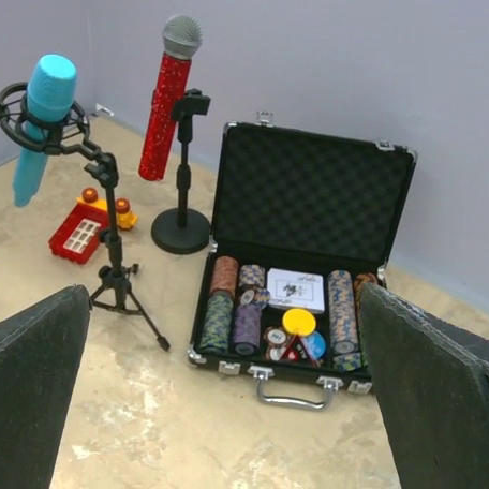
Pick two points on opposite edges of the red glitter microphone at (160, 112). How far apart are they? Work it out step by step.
Real size ≈ 22.6 cm
Opposite edges: (143, 177), (187, 17)
Size in pixels = √((187 - 143)² + (177 - 17)²) = 166 px
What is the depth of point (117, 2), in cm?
93.7
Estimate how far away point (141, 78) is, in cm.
101.3
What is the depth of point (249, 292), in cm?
72.2
